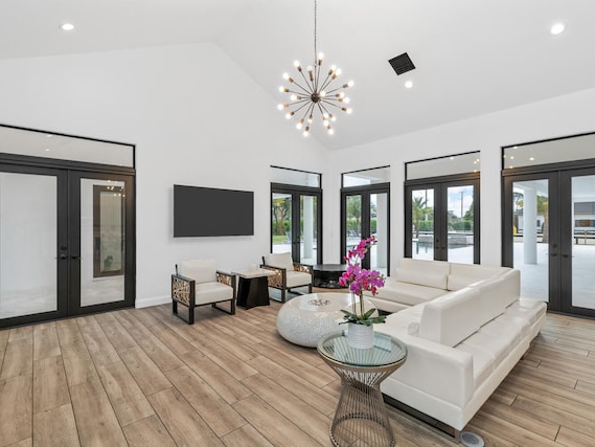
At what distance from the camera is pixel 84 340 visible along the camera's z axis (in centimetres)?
395

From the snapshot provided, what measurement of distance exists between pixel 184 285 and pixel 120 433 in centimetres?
261

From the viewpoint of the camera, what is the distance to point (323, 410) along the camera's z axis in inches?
96.2

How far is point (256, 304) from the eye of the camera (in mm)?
5445

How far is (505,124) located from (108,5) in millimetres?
6024

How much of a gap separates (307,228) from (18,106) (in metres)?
5.72

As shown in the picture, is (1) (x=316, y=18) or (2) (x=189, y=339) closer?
(2) (x=189, y=339)

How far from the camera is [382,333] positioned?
2.46 metres

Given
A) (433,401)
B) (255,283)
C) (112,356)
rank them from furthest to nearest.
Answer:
(255,283) → (112,356) → (433,401)

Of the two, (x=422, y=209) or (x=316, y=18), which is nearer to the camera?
(x=316, y=18)

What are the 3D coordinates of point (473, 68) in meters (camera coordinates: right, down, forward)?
(2.69, -2.37, 4.76)

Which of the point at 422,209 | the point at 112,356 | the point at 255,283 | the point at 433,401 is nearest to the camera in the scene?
the point at 433,401

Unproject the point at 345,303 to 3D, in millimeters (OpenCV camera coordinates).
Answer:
(630, 1035, 4105)

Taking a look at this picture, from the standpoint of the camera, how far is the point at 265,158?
275 inches

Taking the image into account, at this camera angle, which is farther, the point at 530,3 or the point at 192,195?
the point at 192,195

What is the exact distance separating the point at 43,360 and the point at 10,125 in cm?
312

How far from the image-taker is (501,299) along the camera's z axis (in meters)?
3.38

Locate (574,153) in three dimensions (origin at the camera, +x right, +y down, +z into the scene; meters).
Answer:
(4.23, -1.07, 4.71)

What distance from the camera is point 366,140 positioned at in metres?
7.42

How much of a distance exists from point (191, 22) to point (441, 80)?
4.11 m

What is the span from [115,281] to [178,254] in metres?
1.05

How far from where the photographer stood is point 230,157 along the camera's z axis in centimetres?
645

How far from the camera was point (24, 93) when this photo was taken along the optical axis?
438 cm
